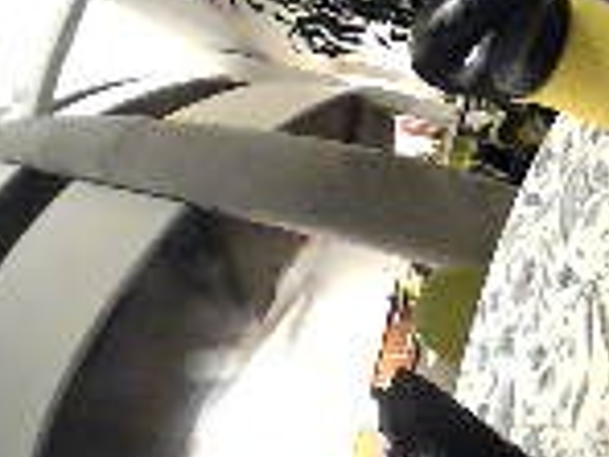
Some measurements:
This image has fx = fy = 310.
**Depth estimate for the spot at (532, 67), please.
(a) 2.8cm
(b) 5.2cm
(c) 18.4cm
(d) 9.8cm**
b

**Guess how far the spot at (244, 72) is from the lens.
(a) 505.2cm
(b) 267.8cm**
a

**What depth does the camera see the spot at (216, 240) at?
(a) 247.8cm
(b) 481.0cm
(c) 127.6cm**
a

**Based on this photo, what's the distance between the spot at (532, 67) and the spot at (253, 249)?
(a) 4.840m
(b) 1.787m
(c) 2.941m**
c

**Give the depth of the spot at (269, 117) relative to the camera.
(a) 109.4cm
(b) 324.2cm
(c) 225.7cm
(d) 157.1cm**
b

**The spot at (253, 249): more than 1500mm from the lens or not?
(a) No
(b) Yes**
b

